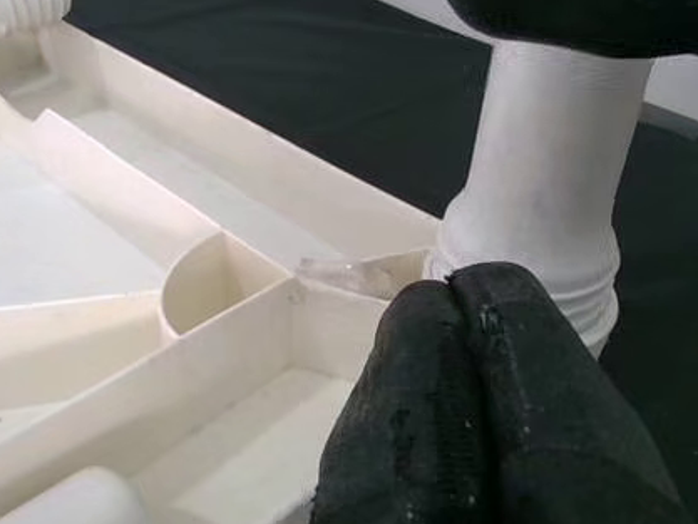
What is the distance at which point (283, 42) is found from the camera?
43.6 cm

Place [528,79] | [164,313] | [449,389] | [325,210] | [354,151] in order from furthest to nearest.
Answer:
[354,151] → [325,210] → [164,313] → [528,79] → [449,389]

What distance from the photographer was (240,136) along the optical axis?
0.27 metres

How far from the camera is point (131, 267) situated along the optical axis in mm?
228

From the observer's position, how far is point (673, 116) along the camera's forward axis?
0.39m

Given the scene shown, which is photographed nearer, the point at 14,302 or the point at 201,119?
the point at 14,302

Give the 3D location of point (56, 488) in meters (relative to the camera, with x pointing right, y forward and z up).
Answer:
(-0.057, 0.144, -0.045)

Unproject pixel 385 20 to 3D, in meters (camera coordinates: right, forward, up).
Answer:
(0.027, 0.484, 0.174)

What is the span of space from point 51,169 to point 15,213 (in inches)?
1.02

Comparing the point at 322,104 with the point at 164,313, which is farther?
the point at 322,104

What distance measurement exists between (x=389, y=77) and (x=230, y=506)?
29.8 cm

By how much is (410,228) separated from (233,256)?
55 millimetres

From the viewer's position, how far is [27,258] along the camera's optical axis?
229 millimetres

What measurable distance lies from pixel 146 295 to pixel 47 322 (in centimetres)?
2.5

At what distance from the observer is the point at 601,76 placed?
139 mm

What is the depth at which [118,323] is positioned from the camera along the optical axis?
0.19m

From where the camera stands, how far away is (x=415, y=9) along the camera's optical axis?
0.51 metres

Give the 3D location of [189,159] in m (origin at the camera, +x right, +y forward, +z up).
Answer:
(-0.065, 0.290, 0.043)

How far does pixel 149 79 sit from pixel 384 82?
14.4 cm

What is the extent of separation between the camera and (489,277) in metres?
0.09

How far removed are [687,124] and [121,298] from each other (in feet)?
1.07

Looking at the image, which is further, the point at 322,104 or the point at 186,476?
the point at 322,104

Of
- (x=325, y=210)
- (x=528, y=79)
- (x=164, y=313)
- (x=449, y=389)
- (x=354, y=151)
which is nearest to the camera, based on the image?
(x=449, y=389)
